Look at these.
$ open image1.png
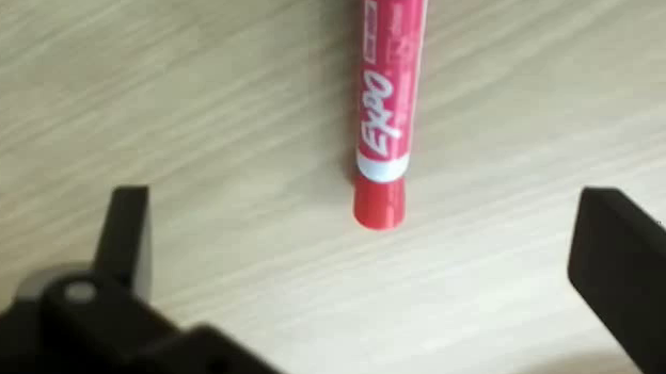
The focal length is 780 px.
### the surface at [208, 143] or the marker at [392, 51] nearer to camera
the marker at [392, 51]

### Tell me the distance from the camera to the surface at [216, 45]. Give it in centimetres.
22.9 cm

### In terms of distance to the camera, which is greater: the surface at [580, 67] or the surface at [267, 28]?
the surface at [580, 67]

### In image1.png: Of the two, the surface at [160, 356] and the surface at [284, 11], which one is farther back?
the surface at [284, 11]

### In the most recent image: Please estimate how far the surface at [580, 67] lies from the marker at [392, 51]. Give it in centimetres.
7.5 cm

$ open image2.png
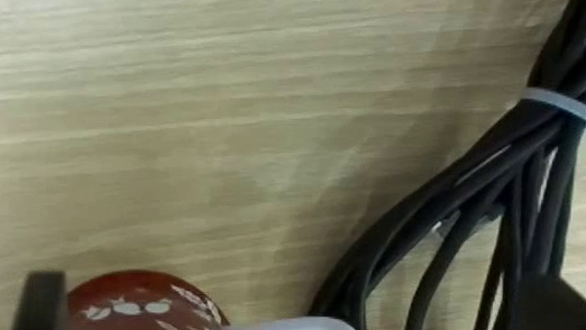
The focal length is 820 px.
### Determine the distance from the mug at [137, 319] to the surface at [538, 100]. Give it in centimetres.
17.2 cm

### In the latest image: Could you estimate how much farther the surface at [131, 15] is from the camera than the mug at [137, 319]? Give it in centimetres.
4.4 cm

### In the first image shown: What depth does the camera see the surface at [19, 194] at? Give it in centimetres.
25.9 cm

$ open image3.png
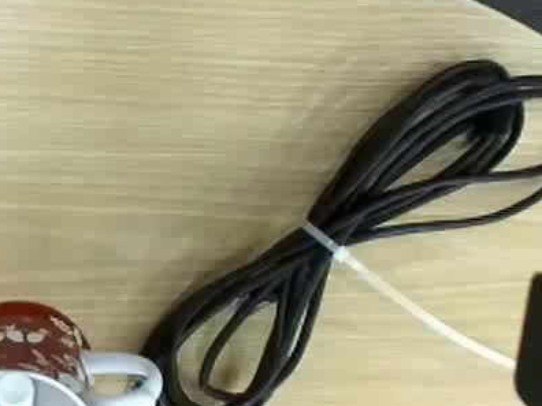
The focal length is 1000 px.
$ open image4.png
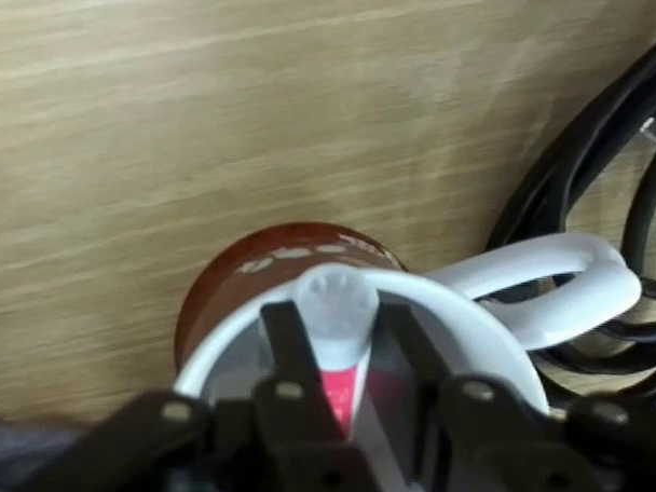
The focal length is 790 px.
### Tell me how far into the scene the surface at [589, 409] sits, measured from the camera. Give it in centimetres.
12.8 cm

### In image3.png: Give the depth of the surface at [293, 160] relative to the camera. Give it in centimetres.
59.1 cm

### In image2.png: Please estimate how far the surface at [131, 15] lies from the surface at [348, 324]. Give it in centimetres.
15.0 cm

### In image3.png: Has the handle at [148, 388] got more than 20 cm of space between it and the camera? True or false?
true

